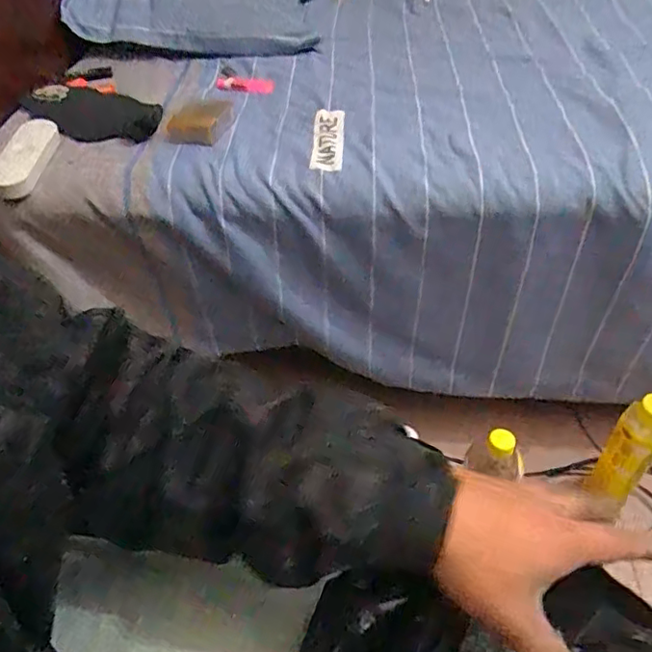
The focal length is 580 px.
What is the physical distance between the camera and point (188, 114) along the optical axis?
740 millimetres

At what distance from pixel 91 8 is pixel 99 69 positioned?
0.382ft

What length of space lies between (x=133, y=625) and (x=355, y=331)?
45.1 cm

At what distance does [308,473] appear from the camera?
315 mm

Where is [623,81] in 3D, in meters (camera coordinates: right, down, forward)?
(0.394, -0.324, 0.763)

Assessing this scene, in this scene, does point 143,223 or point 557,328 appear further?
point 557,328

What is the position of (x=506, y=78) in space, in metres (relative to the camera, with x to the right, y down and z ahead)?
(0.244, -0.336, 0.781)

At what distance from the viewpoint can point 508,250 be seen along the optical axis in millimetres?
669

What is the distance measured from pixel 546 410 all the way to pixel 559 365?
3.56 inches

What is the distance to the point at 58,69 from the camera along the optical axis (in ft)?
2.779

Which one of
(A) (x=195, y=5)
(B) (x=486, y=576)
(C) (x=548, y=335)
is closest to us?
(B) (x=486, y=576)

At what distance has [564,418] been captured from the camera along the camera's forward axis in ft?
2.769

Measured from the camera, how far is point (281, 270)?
0.704 metres

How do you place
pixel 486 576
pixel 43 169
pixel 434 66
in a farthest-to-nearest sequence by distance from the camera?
pixel 434 66 → pixel 43 169 → pixel 486 576

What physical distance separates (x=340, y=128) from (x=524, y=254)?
0.277 metres

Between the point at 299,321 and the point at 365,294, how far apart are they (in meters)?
0.094

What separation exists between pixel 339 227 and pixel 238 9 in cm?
51.1

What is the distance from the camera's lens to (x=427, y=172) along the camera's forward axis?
25.88 inches

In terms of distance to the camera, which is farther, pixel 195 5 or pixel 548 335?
pixel 195 5

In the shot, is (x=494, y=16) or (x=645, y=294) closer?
(x=645, y=294)

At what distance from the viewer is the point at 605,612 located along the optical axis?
0.456m

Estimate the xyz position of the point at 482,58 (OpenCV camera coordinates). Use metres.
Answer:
(0.240, -0.412, 0.887)

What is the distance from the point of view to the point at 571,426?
2.785 feet
